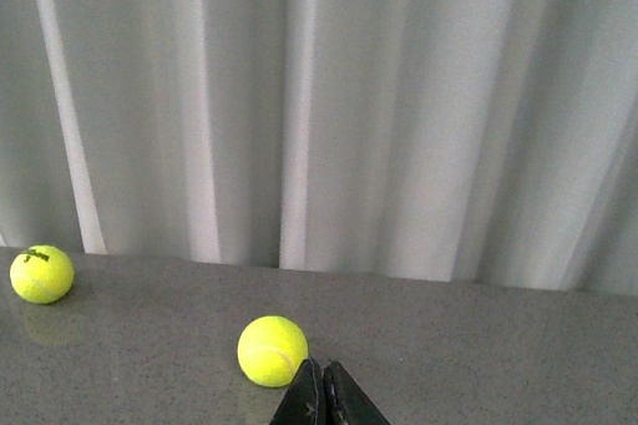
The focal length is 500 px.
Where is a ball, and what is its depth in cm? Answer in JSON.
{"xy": [40, 272], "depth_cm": 56.3}
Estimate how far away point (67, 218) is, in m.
0.714
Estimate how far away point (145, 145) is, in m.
0.646
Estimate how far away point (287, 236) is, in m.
0.667
